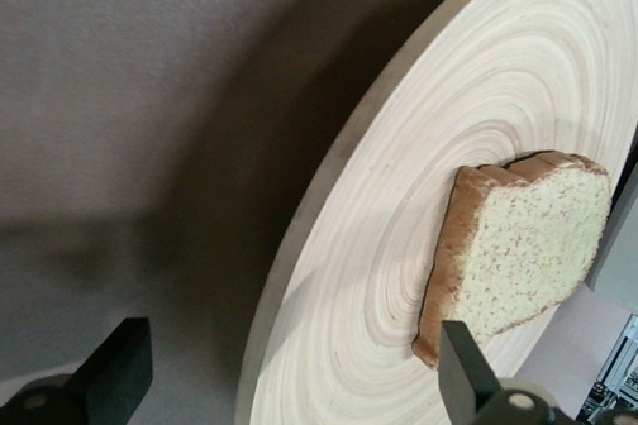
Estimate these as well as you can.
EE-frame delta to the slice (cm): right: 11.2, up: 2.1 and forward: 9.1
